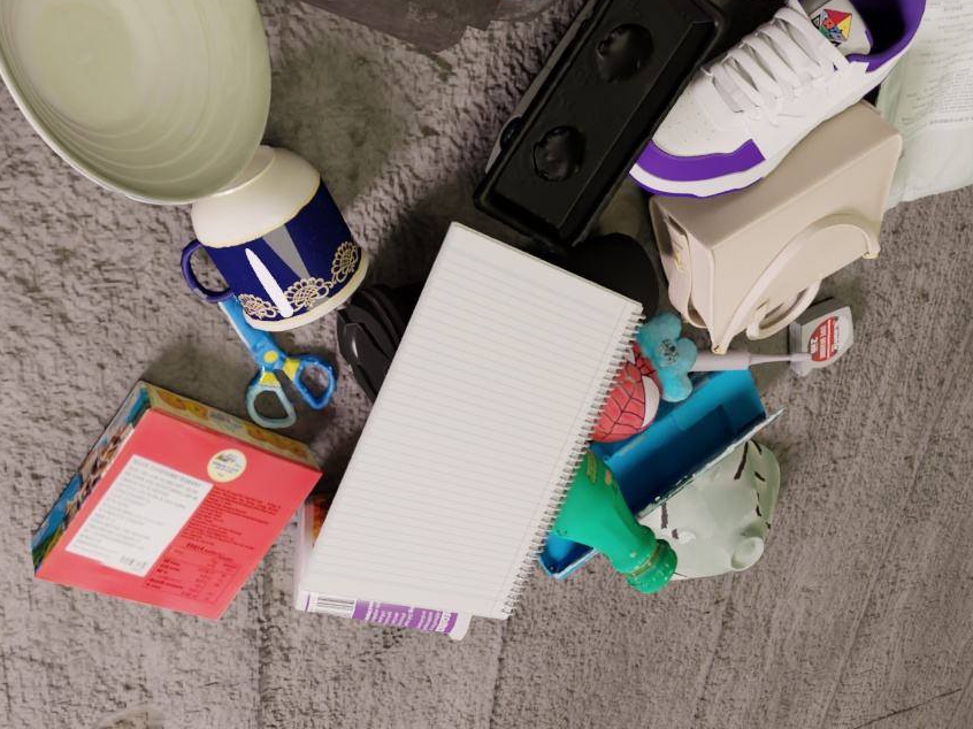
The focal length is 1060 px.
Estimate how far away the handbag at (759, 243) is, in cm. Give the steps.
Opposite edges: (659, 262), (902, 150)
True span parallel to the image plane: about 21.3 cm
Apparent span = sqrt((902 - 659)^2 + (262 - 150)^2) = 268 px
Distance = focal length * true span / apparent span = 1060 * 21.3 / 268 = 84.2 cm
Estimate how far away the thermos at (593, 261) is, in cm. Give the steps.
Opposite edges: (339, 354), (650, 258)
True span parallel to the image plane: about 23.0 cm
Apparent span = sqrt((650 - 339)^2 + (354 - 258)^2) = 325 px
Distance = focal length * true span / apparent span = 1060 * 23.0 / 325 = 75.0 cm
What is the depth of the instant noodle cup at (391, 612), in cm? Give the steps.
Opposite edges: (303, 503), (460, 641)
True span parallel to the image plane: about 15.6 cm
Apparent span = sqrt((460 - 303)^2 + (641 - 503)^2) = 209 px
Distance = focal length * true span / apparent span = 1060 * 15.6 / 209 = 79.1 cm
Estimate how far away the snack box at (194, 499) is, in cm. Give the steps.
Opposite edges: (35, 576), (318, 466)
True span parallel to the image plane: about 21.1 cm
Apparent span = sqrt((318 - 35)^2 + (576 - 466)^2) = 304 px
Distance = focal length * true span / apparent span = 1060 * 21.1 / 304 = 73.6 cm
